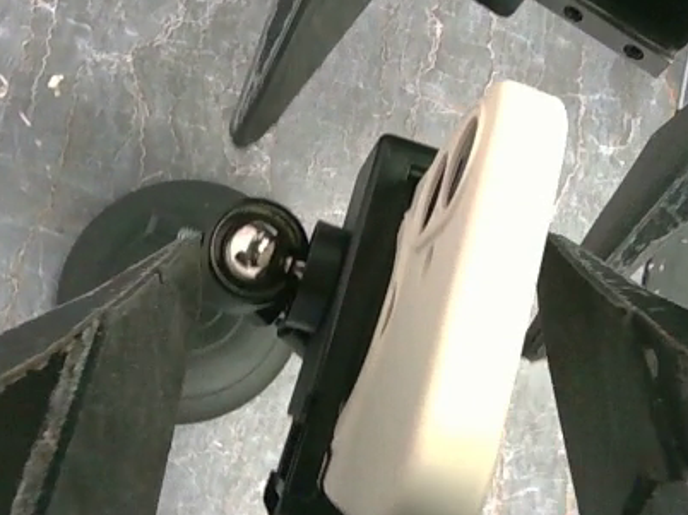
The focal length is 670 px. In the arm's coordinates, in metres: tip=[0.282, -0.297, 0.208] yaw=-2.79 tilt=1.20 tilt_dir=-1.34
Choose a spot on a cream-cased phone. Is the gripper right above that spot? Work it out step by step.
Cream-cased phone: at (418, 437)
Spot straight below the gripper: (368, 250)
Error right in the image ≈ -0.010 m (as if seen from straight overhead; perspective puts the point's pixel right of the landing spot)
Error up in the image ≈ -0.035 m
Image right, in the arm's axes = (cos(yaw), sin(yaw)) = (cos(-2.79), sin(-2.79)) = (-0.939, -0.344)
Image up, in the arm's axes = (-sin(yaw), cos(yaw)) = (0.344, -0.939)
Move = error right · image right + error up · image up = -0.010 · (-0.939, -0.344) + (-0.035) · (0.344, -0.939) = (-0.003, 0.036) m
Target = tip + move = (0.282, -0.297) + (-0.003, 0.036) = (0.279, -0.261) m
Distance to move = √((-0.003)² + 0.036²) = 0.036 m
Lined up (within 0.02 m)? 0.036 ≥ 0.02, so no
